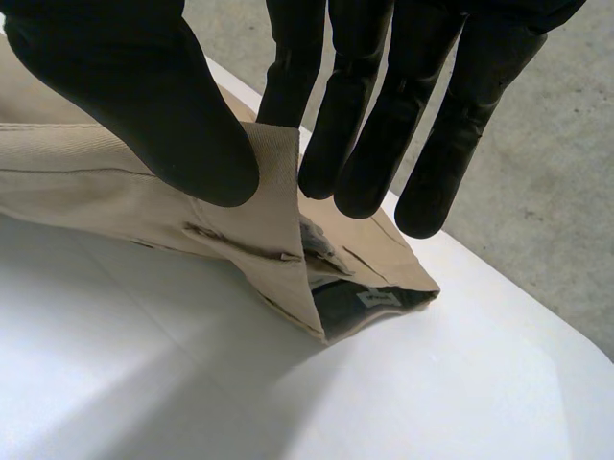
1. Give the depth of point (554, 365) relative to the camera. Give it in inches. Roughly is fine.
18 in, roughly.
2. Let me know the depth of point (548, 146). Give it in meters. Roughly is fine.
Estimated at 0.57 m.
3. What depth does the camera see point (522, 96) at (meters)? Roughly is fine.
Close to 0.56 m.
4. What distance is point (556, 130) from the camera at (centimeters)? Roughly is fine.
Somewhere near 56 cm.
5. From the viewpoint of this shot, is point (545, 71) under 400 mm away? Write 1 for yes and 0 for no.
0
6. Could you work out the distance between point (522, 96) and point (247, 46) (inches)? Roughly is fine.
It's about 20 in.
